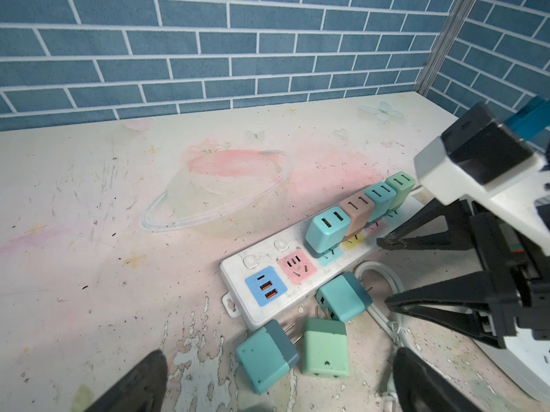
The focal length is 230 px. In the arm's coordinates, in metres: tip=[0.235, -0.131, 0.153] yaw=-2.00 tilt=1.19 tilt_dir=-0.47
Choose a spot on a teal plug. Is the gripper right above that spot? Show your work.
Teal plug: pixel (267, 354)
Going straight down, the gripper lands at: (255, 405)
Gap right in the image ≈ 0.008 m
Gap up in the image ≈ 0.033 m
Image right, in the arm's axes = (cos(yaw), sin(yaw)) = (cos(-2.00), sin(-2.00)) = (-0.416, -0.909)
Image up, in the arm's axes = (-sin(yaw), cos(yaw)) = (0.909, -0.416)
Move = gap right × image right + gap up × image up = 0.008 × (-0.416, -0.909) + 0.033 × (0.909, -0.416) = (0.027, -0.021) m
Target = tip + move = (0.235, -0.131) + (0.027, -0.021) = (0.262, -0.152) m
Length of the move = √(0.027² + (-0.021)²) = 0.034 m
Lined up (within 0.02 m)? 0.034 ≥ 0.02, so no
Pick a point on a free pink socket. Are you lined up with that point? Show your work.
Free pink socket: pixel (294, 263)
Going straight down, the gripper lands at: (255, 405)
Gap right in the image ≈ 0.037 m
Gap up in the image ≈ 0.121 m
Image right, in the arm's axes = (cos(yaw), sin(yaw)) = (cos(-2.00), sin(-2.00)) = (-0.416, -0.909)
Image up, in the arm's axes = (-sin(yaw), cos(yaw)) = (0.909, -0.416)
Move = gap right × image right + gap up × image up = 0.037 × (-0.416, -0.909) + 0.121 × (0.909, -0.416) = (0.095, -0.084) m
Target = tip + move = (0.235, -0.131) + (0.095, -0.084) = (0.330, -0.215) m
Length of the move = √(0.095² + (-0.084)²) = 0.127 m
Lined up (within 0.02 m)? 0.127 ≥ 0.02, so no
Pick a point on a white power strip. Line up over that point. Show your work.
White power strip: pixel (537, 371)
Going straight down, the gripper lands at: (255, 405)
Gap right in the image ≈ 0.268 m
Gap up in the image ≈ 0.023 m
Image right, in the arm's axes = (cos(yaw), sin(yaw)) = (cos(-2.00), sin(-2.00)) = (-0.416, -0.909)
Image up, in the arm's axes = (-sin(yaw), cos(yaw)) = (0.909, -0.416)
Move = gap right × image right + gap up × image up = 0.268 × (-0.416, -0.909) + 0.023 × (0.909, -0.416) = (-0.091, -0.253) m
Target = tip + move = (0.235, -0.131) + (-0.091, -0.253) = (0.144, -0.384) m
Length of the move = √((-0.091)² + (-0.253)²) = 0.269 m
Lined up to begin with (within 0.02 m)? 0.269 ≥ 0.02, so no
